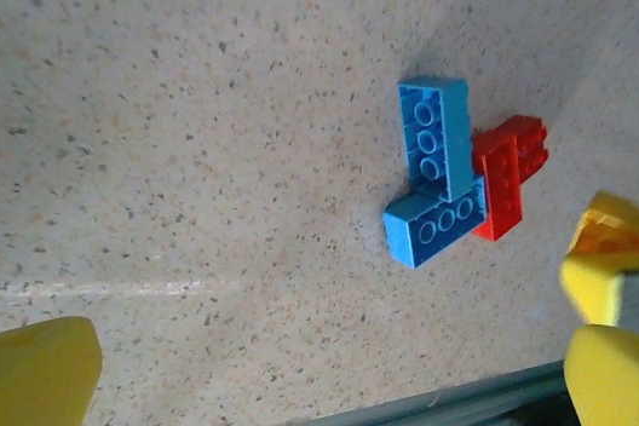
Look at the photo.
If a wipe transition reveals the image starting from the left edge, is the gripper revealed before or after the blue lego brick at (422, 223)?

Before

If the blue lego brick at (422, 223) slid straight away from the gripper, which way would it move across this image, left or right?

Right

Does the left side of the frame lie nearer to the red lego brick at (495, 147) than the right side does?

No

